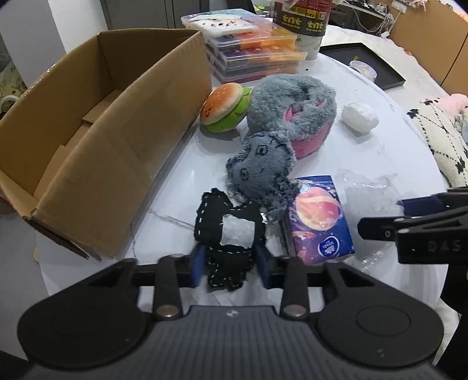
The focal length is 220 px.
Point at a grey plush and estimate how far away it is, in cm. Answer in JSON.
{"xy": [257, 173], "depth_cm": 16.7}
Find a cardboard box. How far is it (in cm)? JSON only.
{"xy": [96, 172], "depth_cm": 10.8}
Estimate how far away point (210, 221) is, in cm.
14.7
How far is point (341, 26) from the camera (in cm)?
138.2
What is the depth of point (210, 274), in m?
0.149
